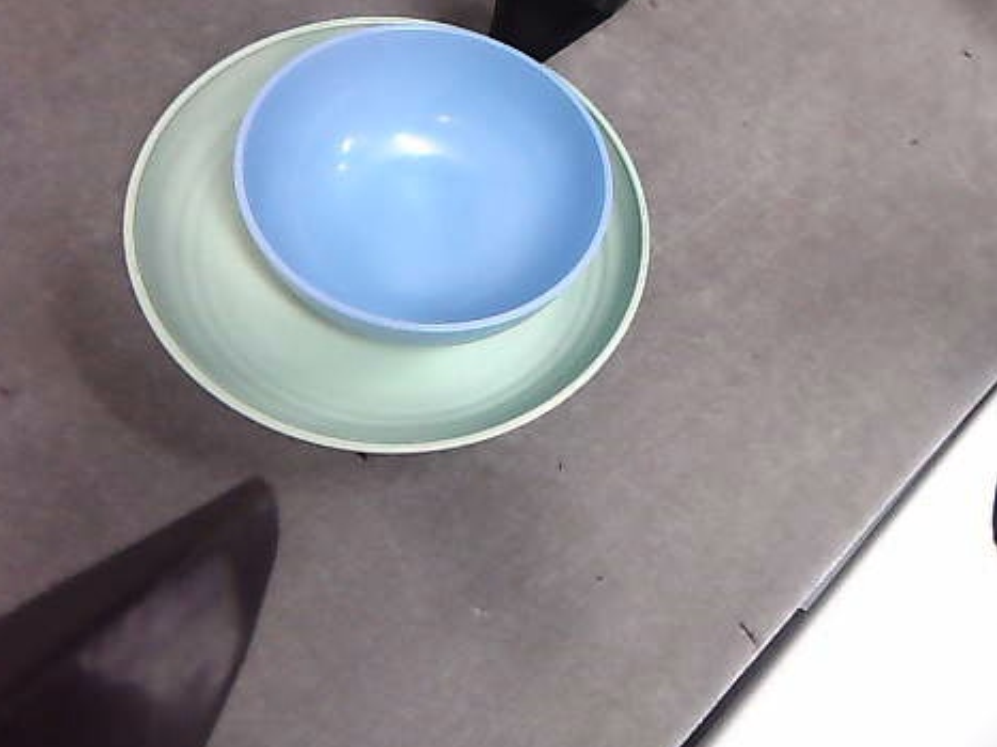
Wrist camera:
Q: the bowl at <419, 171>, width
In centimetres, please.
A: The bowl at <419, 171> has a width of 13.3 cm.
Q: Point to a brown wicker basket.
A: I can't answer that: there isn't a brown wicker basket in the photo.
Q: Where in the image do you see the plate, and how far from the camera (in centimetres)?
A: <220, 331>, 34.0 cm
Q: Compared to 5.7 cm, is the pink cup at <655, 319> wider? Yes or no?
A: This image doesn't seem to have a pink cup in it.
